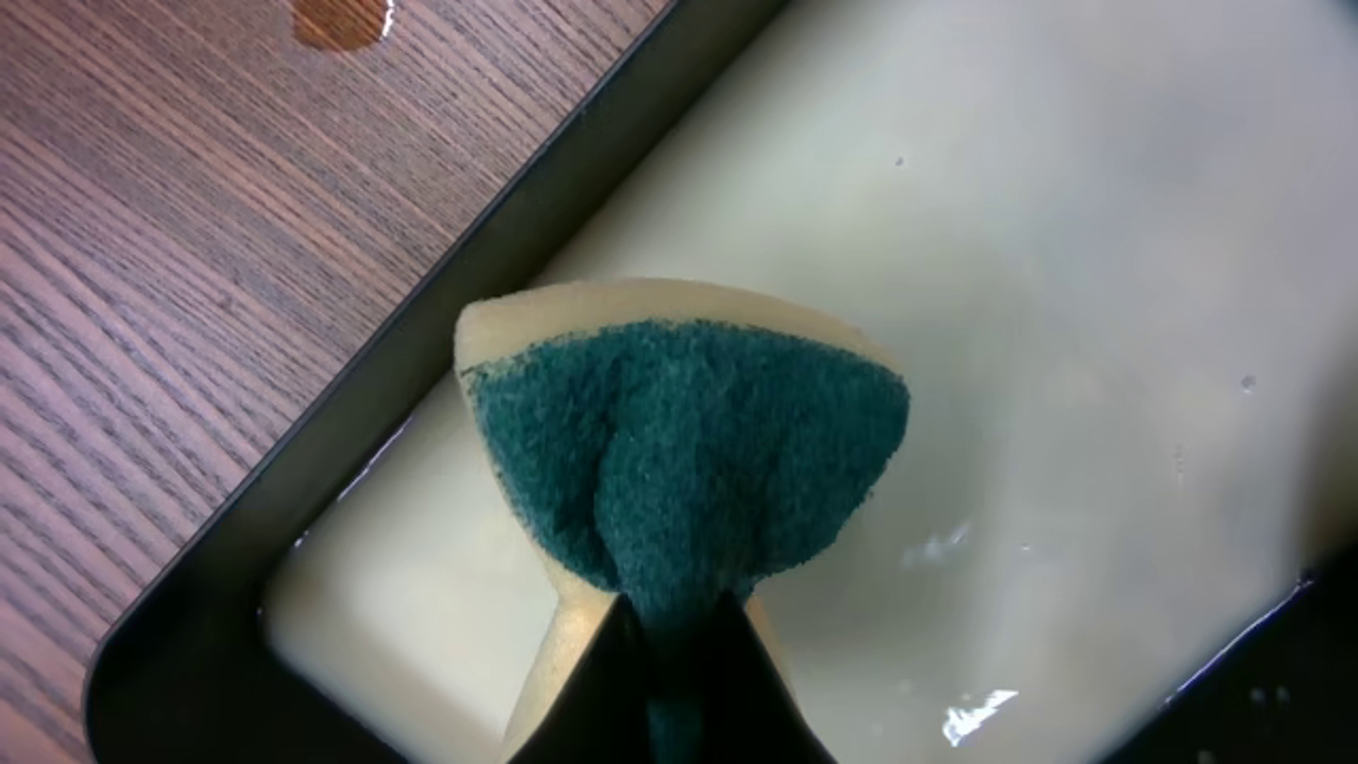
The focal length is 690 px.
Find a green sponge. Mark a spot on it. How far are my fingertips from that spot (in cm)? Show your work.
Where the fingertips would meet: at (673, 627), depth ≈ 9.5 cm
Green sponge: at (690, 433), depth ≈ 8.4 cm
Ahead = object depth − fingertip depth = 8.4 − 9.5 = -1.1 cm
Right of the fingertips ≈ 0.2 cm
Down from the fingertips ≈ -2.8 cm
Distance = √(ahead² + right² + down²) = √((-1.1)² + 0.2² + (-2.8)²) = 3.0 cm
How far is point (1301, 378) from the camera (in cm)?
14.9
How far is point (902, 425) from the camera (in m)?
0.098
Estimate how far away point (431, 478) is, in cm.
14.8
